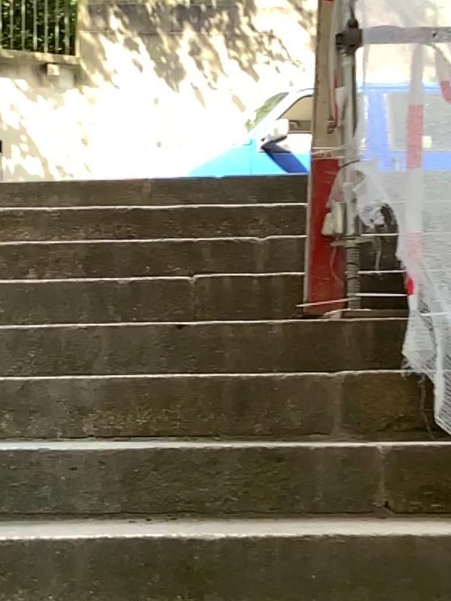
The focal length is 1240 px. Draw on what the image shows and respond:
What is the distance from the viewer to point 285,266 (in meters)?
4.18

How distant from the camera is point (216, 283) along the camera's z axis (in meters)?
4.07

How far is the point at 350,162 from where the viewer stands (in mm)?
3874

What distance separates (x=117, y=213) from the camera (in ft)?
15.3

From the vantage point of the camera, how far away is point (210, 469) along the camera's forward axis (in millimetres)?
3001

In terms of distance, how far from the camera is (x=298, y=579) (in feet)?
8.51

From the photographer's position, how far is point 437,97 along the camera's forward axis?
10.1ft

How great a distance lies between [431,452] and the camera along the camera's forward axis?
3.08m
